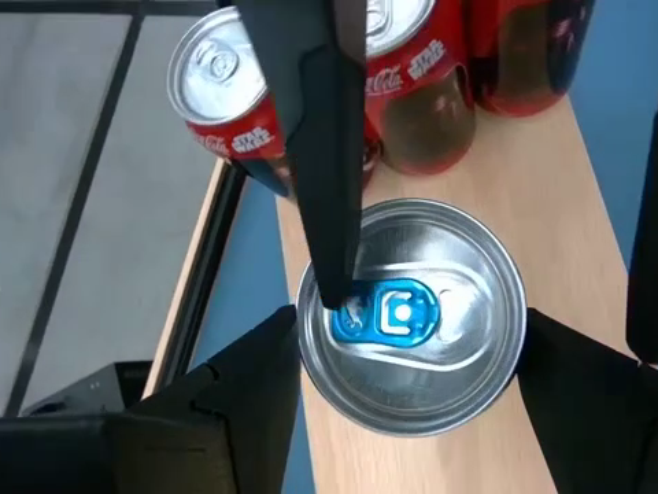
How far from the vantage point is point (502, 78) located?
22.7 cm

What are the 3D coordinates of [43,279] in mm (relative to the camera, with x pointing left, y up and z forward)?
(1060, -121, 1736)

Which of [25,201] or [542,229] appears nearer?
[542,229]

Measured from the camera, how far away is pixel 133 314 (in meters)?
1.551

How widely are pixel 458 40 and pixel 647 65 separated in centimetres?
31.3

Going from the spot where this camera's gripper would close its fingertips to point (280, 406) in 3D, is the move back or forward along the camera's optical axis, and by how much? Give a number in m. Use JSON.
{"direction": "back", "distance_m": 0.027}

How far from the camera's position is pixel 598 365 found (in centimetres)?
6.9

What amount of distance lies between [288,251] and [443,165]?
0.120 metres

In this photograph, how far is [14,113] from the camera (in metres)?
2.027

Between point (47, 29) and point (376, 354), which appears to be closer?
point (376, 354)

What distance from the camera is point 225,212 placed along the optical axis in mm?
520

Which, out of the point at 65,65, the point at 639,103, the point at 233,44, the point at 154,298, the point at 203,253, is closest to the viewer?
the point at 233,44

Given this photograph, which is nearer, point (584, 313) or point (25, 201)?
point (584, 313)

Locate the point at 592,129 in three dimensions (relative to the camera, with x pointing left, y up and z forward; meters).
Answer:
(-0.245, 0.109, 0.391)

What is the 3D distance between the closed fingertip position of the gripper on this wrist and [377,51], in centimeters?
11.2

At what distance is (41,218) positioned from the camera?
5.937ft

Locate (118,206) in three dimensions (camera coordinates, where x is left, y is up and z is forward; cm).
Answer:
(77.4, 14.9, 171.0)

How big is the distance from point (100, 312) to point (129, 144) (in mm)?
643

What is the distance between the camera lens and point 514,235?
24.5cm

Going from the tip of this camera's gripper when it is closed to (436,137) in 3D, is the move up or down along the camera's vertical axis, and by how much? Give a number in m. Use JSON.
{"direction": "up", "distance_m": 0.078}

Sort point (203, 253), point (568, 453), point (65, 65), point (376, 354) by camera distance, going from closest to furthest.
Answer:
point (568, 453)
point (376, 354)
point (203, 253)
point (65, 65)

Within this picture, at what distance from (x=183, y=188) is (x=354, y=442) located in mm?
1486

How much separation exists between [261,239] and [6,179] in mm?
1928

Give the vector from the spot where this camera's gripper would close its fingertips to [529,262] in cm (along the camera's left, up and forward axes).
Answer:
(-9.2, 1.1, 13.1)

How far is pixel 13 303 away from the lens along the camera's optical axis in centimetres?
175.9

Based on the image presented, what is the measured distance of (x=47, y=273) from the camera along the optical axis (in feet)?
5.688

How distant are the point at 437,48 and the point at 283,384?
152mm
